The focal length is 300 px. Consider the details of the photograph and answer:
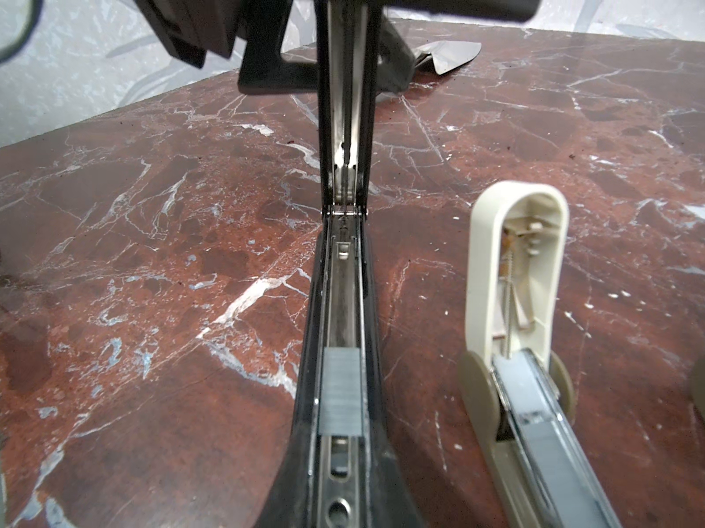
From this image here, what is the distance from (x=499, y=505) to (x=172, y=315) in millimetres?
161

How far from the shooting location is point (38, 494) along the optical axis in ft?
0.337

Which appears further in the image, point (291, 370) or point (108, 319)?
point (108, 319)

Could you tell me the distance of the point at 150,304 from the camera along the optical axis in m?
0.159

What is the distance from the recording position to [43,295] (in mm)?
167

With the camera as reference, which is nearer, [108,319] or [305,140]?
[108,319]

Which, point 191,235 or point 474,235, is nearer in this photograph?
point 474,235

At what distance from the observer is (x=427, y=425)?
116 mm

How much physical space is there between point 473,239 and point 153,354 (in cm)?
15.0

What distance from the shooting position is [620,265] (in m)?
0.165

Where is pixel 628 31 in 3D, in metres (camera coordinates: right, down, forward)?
(0.395, -0.314, 0.457)

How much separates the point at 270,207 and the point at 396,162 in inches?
4.23

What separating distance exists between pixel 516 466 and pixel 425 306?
0.070m

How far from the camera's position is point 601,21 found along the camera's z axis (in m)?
0.469

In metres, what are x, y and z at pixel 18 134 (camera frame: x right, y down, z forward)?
(-0.437, -0.159, 0.363)

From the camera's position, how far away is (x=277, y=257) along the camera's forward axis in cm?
17.9

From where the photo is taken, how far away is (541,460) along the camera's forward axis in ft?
0.301
